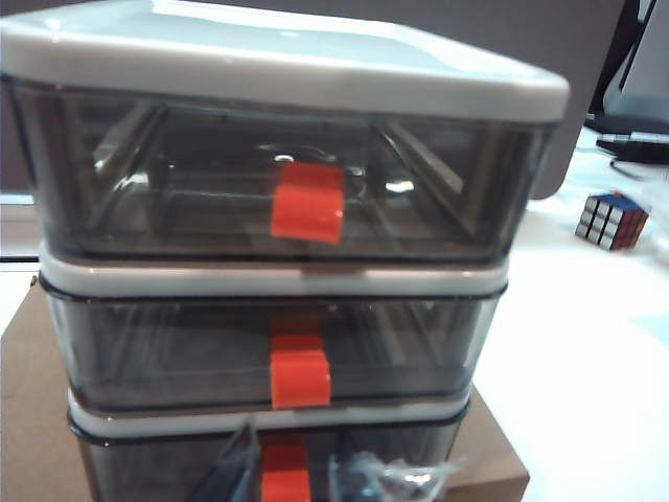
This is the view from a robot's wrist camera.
(1) Find the distance between the point at (x=213, y=157) and the camera.
Solution: 117 millimeters.
(2) Find the distance between the point at (x=170, y=300) and the camera.
Solution: 129 millimeters.
(3) Find the distance between the point at (x=397, y=321) and the camera.
Solution: 150 millimeters.
(4) Find the distance between the point at (x=533, y=142) and the camera.
Solution: 128 millimeters.
(5) Find the distance between the point at (x=240, y=371) and the camera.
Solution: 146 millimeters.
(6) Find the distance between the point at (x=215, y=427) and the camera.
Solution: 150 millimeters.
(7) depth of the point at (x=274, y=455)
Solution: 163 millimeters.
(8) how far is the point at (x=215, y=427) from the point at (x=274, y=455) in real life
Solution: 25 millimeters.
